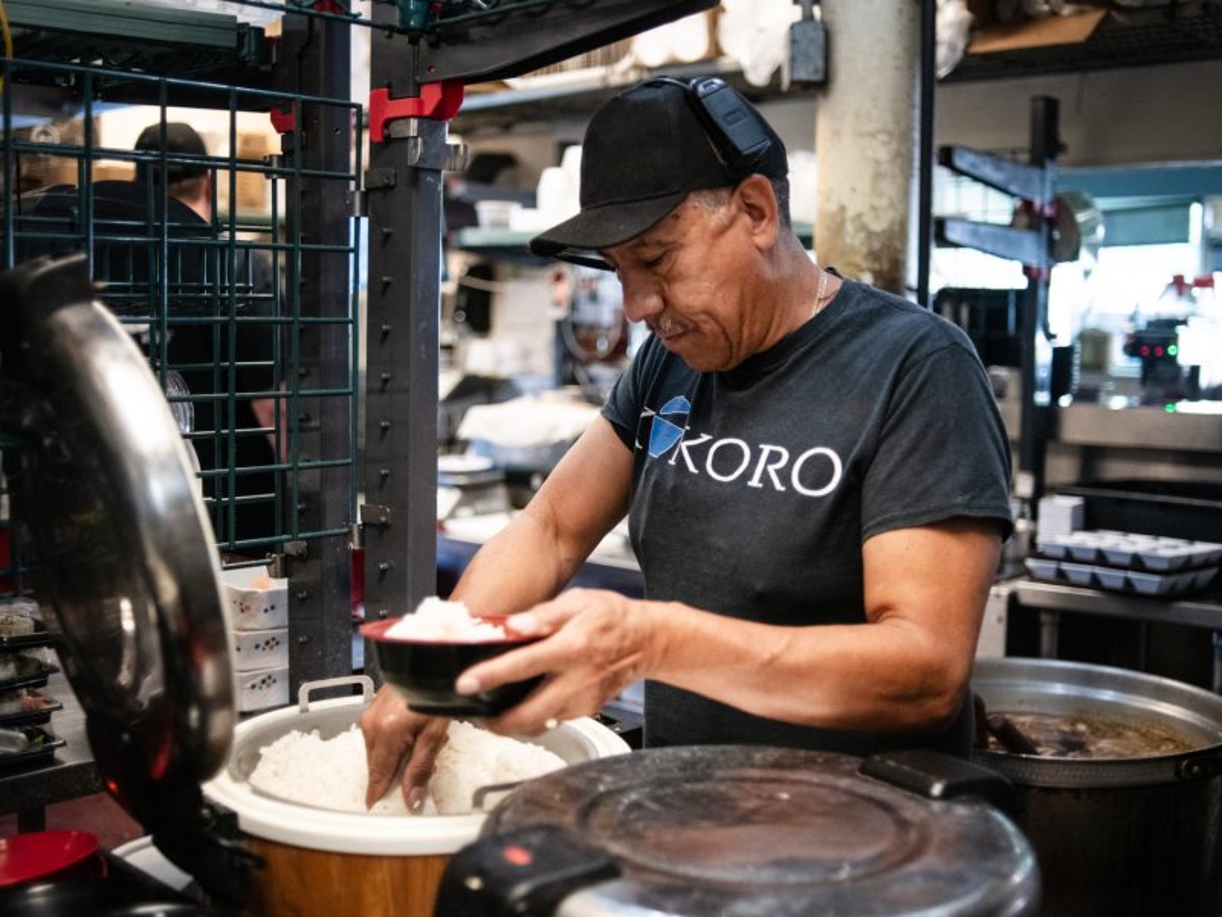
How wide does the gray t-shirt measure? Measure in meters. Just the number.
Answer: 0.53
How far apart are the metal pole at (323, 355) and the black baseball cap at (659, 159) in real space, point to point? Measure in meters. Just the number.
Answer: 0.54
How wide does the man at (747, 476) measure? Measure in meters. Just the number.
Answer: 0.50
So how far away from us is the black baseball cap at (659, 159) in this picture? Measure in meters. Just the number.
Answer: 2.15
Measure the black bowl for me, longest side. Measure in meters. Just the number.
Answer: 0.15
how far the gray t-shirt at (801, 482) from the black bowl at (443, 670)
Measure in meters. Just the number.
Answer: 0.61
